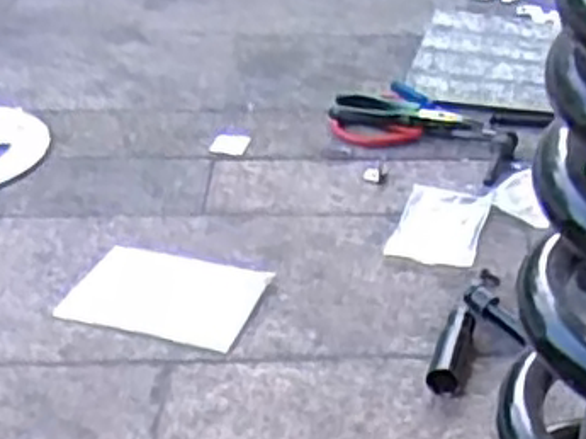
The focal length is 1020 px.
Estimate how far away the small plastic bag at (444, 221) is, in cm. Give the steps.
Opposite edges: (386, 241), (479, 240)
Real size ≈ 8.5 cm
Apparent size = √((479 - 386)² + (241 - 240)²) = 93 px
Depth = focal length × real size / apparent size = 1020 × 8.5 / 93 = 93.2 cm
